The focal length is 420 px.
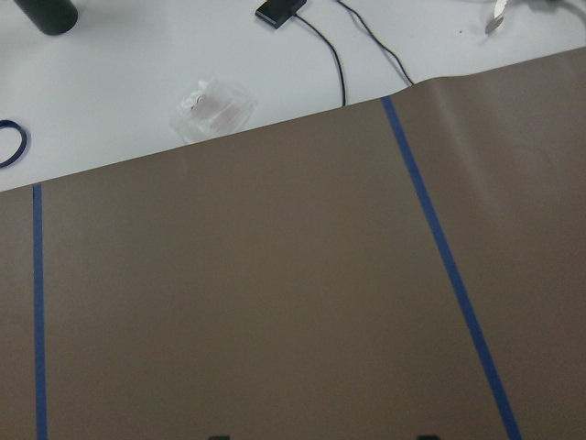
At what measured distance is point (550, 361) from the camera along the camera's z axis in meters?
0.354

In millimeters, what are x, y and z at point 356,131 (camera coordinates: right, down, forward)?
(65, -93, 438)

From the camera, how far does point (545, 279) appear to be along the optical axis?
0.375 metres

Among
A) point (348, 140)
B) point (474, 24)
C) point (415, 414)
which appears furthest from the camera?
point (474, 24)

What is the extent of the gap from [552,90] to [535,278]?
0.651 ft

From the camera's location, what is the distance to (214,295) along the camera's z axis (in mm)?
398

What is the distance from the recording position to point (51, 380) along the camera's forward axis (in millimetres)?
387

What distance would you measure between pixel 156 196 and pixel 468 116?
0.329 meters

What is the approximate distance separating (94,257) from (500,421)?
39.4 centimetres

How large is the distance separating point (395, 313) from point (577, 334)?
15.2 centimetres

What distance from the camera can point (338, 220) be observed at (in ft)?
1.345

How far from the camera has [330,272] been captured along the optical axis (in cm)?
39.4

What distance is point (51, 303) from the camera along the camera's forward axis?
41.1cm

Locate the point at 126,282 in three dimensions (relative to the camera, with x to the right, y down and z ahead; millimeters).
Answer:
(-160, 59, 410)

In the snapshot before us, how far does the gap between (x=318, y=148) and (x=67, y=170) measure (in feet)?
1.089

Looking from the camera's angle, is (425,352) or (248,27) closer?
(425,352)

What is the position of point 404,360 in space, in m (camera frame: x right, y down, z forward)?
(0.095, 0.119, 0.364)

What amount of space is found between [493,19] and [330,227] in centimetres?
38.7

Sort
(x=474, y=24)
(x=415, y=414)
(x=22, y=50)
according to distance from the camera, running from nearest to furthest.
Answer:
1. (x=415, y=414)
2. (x=474, y=24)
3. (x=22, y=50)

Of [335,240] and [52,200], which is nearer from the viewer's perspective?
[335,240]

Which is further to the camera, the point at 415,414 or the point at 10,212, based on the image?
the point at 10,212

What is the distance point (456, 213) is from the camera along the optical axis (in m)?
0.401

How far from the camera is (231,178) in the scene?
435 mm
